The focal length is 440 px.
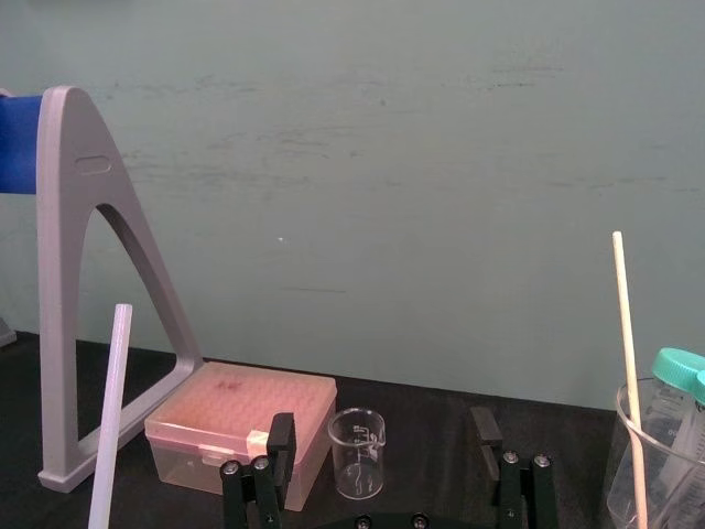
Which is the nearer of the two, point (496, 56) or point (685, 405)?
point (685, 405)

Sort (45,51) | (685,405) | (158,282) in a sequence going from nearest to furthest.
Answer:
(685,405), (158,282), (45,51)

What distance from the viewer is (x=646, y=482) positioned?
23.7cm

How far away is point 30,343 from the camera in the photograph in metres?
0.517

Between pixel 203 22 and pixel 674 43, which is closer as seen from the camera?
pixel 674 43

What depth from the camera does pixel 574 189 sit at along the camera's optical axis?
0.573 metres

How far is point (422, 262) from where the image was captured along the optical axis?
0.665m

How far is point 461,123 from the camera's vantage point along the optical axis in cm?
58.5

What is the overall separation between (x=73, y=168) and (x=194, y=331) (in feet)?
1.884

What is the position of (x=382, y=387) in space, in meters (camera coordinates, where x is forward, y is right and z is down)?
(0.415, 0.025, 0.111)

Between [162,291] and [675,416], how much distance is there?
1.259ft

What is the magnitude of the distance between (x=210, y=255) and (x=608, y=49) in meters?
0.653

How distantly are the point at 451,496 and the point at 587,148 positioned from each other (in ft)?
1.532

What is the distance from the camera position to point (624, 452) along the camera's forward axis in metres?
0.245

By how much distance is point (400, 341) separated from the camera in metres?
0.720

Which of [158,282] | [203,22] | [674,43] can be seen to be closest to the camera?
[158,282]

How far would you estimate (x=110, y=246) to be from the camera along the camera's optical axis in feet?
2.598

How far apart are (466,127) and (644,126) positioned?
214 millimetres

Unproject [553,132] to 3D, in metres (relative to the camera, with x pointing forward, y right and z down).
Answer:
(0.558, 0.254, -0.180)

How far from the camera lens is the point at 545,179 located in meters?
0.579

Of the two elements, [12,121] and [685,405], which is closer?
[685,405]

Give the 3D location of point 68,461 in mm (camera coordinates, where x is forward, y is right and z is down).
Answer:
(304, -204, 134)

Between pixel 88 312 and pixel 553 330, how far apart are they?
856 millimetres
